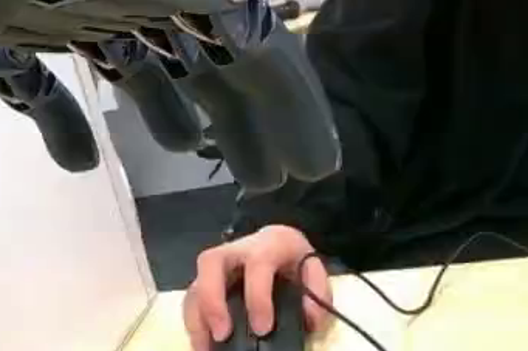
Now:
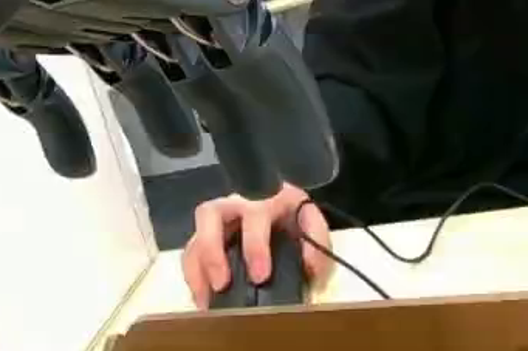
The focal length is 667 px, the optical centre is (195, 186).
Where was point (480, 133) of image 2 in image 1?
[478, 175]
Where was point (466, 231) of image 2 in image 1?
[467, 282]
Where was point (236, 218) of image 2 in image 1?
[238, 267]
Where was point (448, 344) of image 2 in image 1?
out of view
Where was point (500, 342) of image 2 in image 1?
out of view
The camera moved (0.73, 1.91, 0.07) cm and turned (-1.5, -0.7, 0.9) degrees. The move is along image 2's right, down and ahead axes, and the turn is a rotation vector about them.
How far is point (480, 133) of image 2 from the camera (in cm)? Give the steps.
Match in image 1: (478, 175)
Lens distortion: small
Without the rotation = (478, 175) rotated by (1.5, 0.7, -0.9) degrees = (488, 153)
Parallax in y = 153 - 133 = 20 px
Pixels from centre = 153 - 186 = -33 px
Depth = (focal length × move down - pixels from centre × move ahead) / parallax = (667 × 1.91 - (-33) × 0.07) / 20 = (1273.97 - (-2.31)) / 20 = 1276.28 / 20 = 63.8 cm
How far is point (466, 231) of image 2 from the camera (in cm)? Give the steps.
Match in image 1: (467, 282)
Lens distortion: small
Without the rotation = (467, 282) rotated by (1.5, 0.7, -0.9) degrees = (477, 260)
Parallax in y = 260 - 231 = 29 px
Pixels from centre = 260 - 186 = 74 px
Depth = (focal length × move down - pixels from centre × move ahead) / parallax = (667 × 1.91 - 74 × 0.07) / 29 = (1273.97 - 5.18) / 29 = 1268.79 / 29 = 43.8 cm
